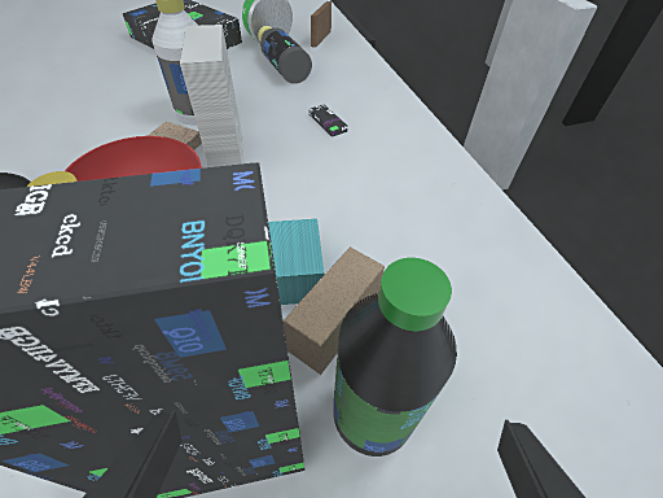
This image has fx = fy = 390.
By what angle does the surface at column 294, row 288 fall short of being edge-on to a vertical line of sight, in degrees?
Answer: 0
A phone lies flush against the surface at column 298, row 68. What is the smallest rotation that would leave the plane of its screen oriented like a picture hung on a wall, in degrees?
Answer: 0
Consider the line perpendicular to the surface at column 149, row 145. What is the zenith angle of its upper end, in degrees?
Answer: 84
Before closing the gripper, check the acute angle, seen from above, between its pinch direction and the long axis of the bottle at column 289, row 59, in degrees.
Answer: 61
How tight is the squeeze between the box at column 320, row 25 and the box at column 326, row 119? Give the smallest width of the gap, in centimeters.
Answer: 21.1
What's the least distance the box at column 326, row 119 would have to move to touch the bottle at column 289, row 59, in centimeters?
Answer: 8.9
